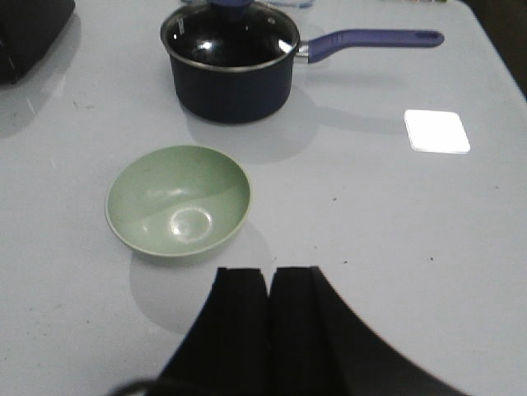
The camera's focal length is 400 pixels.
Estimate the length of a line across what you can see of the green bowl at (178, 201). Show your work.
Physical size: about 13.6 cm
Edge pixels: (106, 201), (249, 201)
Size in the image = 249 - 106 = 143 px
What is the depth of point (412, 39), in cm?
50.5
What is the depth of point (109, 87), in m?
0.575
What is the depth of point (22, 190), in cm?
45.3
